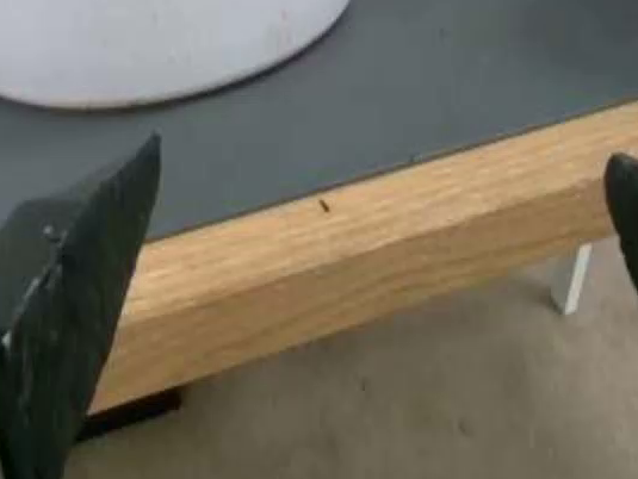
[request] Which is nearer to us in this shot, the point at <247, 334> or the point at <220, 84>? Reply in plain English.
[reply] Measured from the camera, the closer of the point at <247, 334> and the point at <220, 84> is the point at <247, 334>.
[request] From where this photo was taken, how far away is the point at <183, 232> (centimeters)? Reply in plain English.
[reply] The camera sees the point at <183, 232> at a depth of 16.9 centimetres.
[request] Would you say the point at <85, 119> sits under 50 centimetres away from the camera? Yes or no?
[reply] Yes
